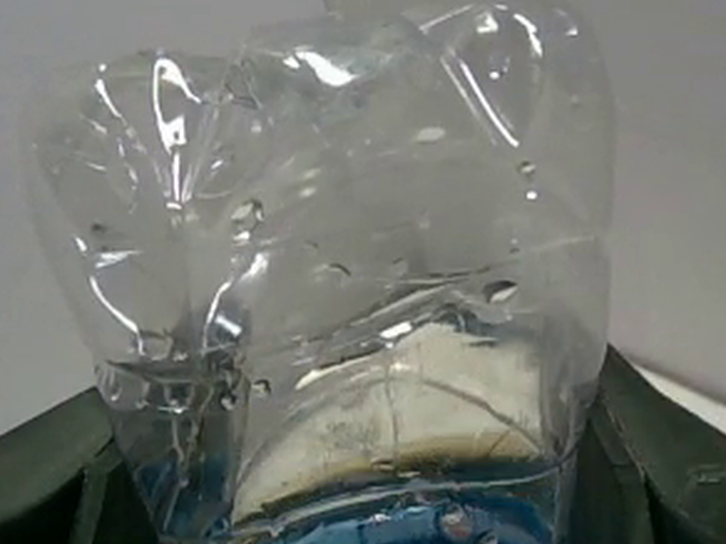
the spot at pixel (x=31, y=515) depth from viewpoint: 2.9 in
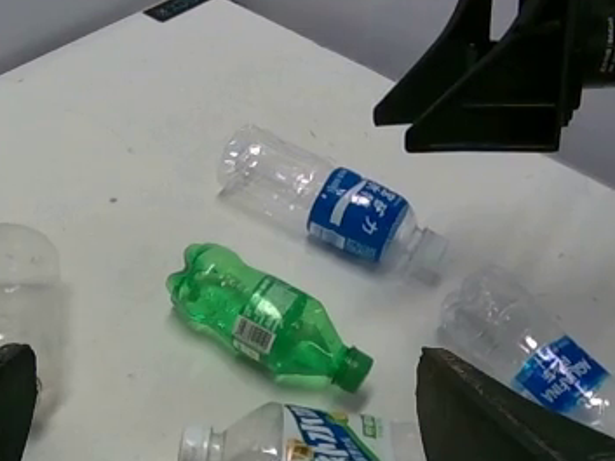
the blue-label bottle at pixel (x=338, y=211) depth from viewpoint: 22.9 in
